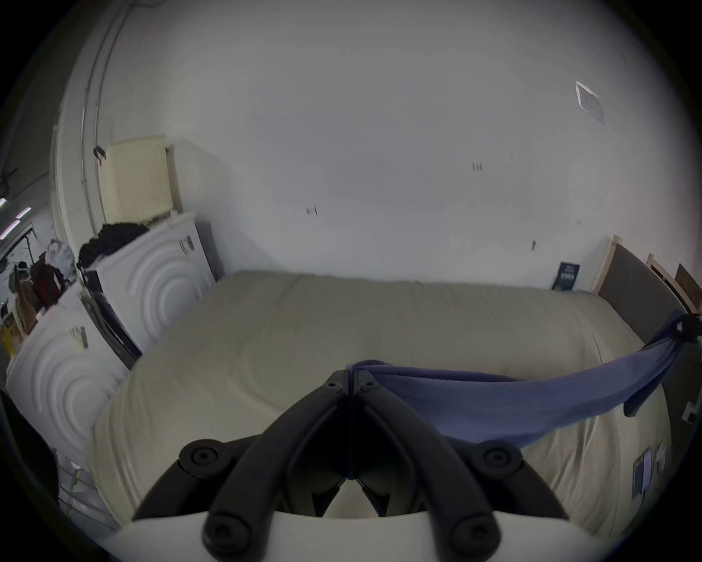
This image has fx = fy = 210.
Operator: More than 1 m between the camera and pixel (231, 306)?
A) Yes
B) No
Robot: B) No
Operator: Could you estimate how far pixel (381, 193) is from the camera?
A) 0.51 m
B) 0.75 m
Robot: B) 0.75 m
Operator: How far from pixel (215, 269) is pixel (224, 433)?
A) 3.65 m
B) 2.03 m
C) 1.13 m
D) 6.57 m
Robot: C) 1.13 m
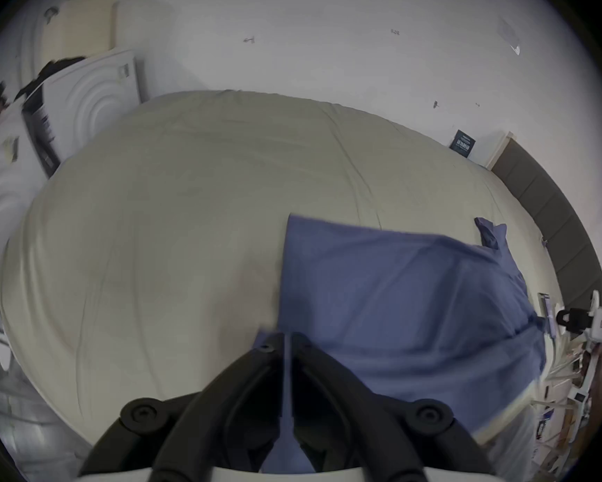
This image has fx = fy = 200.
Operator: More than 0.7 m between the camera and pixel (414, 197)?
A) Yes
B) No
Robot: B) No
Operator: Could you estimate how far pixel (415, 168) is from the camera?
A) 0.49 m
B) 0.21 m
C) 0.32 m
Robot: A) 0.49 m
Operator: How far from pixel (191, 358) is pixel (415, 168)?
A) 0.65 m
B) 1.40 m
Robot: A) 0.65 m
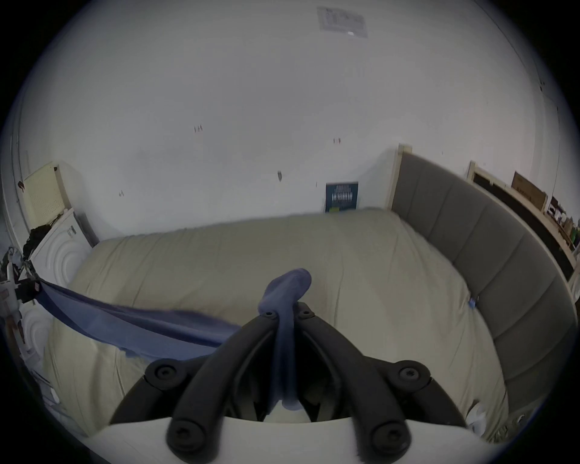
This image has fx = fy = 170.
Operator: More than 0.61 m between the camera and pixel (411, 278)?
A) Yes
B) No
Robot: B) No
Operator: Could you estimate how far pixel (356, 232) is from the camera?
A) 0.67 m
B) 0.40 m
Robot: A) 0.67 m
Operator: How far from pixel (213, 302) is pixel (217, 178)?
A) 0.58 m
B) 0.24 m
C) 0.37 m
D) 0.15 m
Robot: A) 0.58 m
